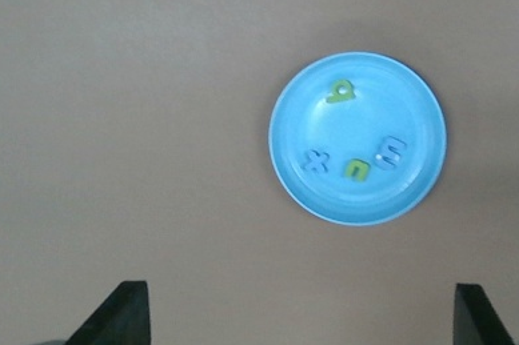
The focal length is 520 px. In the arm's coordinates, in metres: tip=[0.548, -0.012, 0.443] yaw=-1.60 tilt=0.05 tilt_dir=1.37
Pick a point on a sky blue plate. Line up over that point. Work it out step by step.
Sky blue plate: pixel (358, 121)
Going straight down, the gripper lands at: (344, 140)
Gap right in the image ≈ 0.015 m
Gap up in the image ≈ 0.021 m
Image right, in the arm's axes = (cos(yaw), sin(yaw)) = (cos(-1.60), sin(-1.60)) = (-0.029, -1.000)
Image up, in the arm's axes = (-sin(yaw), cos(yaw)) = (1.000, -0.029)
Move = gap right · image right + gap up · image up = 0.015 · (-0.029, -1.000) + 0.021 · (1.000, -0.029) = (0.021, -0.016) m
Goal = tip + move = (0.548, -0.012) + (0.021, -0.016) = (0.569, -0.028) m
Length of the move = √(0.021² + (-0.016)²) = 0.026 m
Lined up to begin with (within 0.02 m)? 0.026 ≥ 0.02, so no
